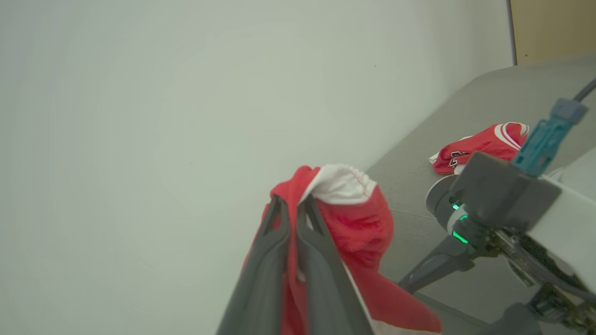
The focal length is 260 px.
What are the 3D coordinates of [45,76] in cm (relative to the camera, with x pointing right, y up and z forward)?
(-39.1, 14.1, 36.6)

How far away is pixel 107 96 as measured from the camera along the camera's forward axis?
41.8cm

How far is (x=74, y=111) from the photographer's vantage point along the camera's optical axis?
395 millimetres

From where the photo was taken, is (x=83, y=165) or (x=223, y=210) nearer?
(x=83, y=165)

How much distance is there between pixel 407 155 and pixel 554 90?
0.434m

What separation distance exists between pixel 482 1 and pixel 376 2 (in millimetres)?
864

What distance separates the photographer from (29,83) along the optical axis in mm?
356

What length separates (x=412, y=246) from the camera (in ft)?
1.760

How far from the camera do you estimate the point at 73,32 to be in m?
0.378

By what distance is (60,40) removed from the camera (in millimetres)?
369

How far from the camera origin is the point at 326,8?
2.158 ft

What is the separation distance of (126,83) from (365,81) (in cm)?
62.3

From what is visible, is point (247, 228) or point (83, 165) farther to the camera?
point (247, 228)

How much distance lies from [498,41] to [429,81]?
0.778 meters

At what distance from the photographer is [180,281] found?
0.524 metres

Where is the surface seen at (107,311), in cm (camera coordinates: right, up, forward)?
(-35.0, -26.5, 45.1)

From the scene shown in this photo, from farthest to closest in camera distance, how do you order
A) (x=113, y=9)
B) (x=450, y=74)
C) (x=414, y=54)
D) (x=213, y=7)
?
(x=450, y=74) > (x=414, y=54) > (x=213, y=7) > (x=113, y=9)

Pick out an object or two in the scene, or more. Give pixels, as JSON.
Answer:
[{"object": "tan panel", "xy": [568, 19]}]
